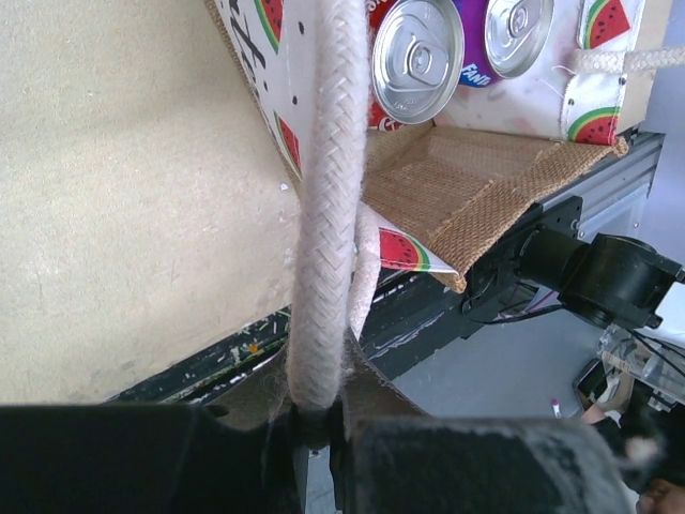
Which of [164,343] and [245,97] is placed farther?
[164,343]

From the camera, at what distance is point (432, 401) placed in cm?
51.4

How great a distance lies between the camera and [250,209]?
0.289 meters

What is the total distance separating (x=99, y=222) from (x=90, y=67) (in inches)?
3.25

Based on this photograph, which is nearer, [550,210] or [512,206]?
[512,206]

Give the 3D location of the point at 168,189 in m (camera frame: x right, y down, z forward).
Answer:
(-0.110, -0.044, 0.253)

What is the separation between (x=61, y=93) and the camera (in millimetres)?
207

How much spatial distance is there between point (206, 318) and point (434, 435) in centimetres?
29.6

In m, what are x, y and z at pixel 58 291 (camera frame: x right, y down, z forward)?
(-0.170, 0.018, 0.241)

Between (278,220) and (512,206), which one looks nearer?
(512,206)

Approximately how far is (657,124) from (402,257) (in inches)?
23.56

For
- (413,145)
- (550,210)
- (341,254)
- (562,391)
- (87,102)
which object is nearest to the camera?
(341,254)

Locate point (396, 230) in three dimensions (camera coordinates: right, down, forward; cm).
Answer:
(2.4, -1.5, 20.8)

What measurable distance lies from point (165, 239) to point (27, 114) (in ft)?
0.311

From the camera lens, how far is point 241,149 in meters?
0.268

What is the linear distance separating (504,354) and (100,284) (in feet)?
1.657

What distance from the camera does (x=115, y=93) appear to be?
21.9cm

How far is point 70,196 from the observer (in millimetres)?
226

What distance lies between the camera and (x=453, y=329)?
18.67 inches

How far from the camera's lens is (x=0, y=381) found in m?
0.243

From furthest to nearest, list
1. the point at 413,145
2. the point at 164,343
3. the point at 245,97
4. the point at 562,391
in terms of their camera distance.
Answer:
1. the point at 562,391
2. the point at 413,145
3. the point at 164,343
4. the point at 245,97

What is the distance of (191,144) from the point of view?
9.85 inches

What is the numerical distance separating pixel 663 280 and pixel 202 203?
399 millimetres
